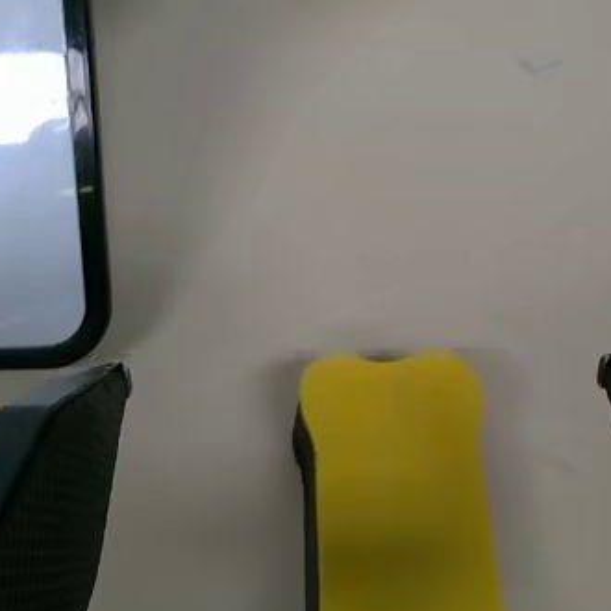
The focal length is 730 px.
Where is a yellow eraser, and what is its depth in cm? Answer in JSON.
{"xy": [404, 547], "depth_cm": 14.1}
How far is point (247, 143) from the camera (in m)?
0.171
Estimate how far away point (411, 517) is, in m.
0.144
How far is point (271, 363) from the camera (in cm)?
17.6
